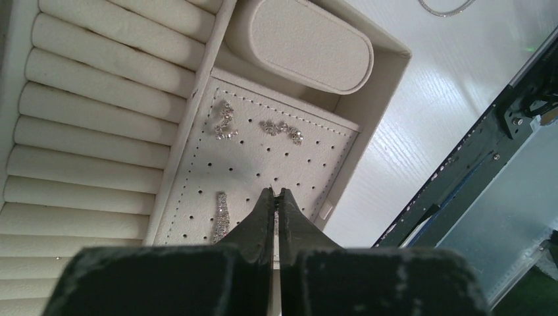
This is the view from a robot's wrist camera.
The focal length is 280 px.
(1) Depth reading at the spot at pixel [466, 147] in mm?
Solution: 366
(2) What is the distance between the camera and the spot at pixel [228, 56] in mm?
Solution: 134
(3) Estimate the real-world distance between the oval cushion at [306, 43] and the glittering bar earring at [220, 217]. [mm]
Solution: 103
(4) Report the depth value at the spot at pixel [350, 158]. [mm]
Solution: 180
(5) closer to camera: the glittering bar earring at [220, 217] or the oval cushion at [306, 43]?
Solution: oval cushion
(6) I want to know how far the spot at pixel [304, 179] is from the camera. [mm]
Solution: 176
